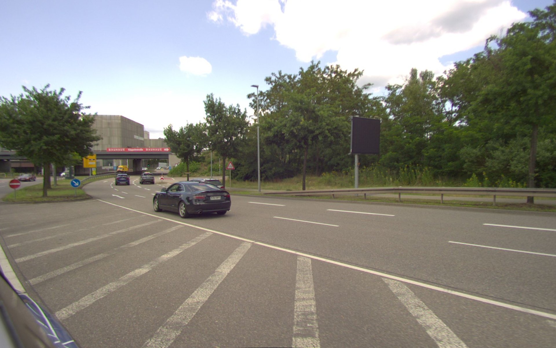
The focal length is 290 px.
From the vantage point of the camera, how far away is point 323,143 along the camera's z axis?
19.2 meters

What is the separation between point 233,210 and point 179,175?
69.5 metres

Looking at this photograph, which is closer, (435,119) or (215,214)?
(215,214)

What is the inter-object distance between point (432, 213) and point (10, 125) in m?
23.9

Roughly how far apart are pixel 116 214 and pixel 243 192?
20.5 feet

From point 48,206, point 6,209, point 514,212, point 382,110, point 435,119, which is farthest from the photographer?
point 382,110

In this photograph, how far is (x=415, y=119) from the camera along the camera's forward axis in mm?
23394

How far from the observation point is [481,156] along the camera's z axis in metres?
18.1

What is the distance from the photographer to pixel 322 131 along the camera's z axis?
60.9ft

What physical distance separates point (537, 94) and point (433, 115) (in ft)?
40.8

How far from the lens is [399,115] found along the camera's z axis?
970 inches

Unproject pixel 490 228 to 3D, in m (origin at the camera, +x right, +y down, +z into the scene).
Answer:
(6.01, 1.50, 8.00)

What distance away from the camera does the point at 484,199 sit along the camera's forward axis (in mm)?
14171

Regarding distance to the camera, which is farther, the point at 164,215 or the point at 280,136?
the point at 280,136

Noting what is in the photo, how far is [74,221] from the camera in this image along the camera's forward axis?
979 cm

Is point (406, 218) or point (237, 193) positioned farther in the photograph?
point (406, 218)

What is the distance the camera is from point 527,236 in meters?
6.91

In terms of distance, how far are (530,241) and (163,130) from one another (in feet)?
121

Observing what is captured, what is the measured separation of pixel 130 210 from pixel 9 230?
515 centimetres

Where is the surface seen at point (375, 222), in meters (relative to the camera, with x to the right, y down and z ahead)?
(3.31, 1.57, 9.40)

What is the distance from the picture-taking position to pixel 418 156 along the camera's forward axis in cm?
2379

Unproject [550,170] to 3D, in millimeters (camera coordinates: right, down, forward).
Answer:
(15673, -144, 16385)

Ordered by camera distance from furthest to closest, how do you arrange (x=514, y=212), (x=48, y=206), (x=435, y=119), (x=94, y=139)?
(x=435, y=119), (x=94, y=139), (x=48, y=206), (x=514, y=212)
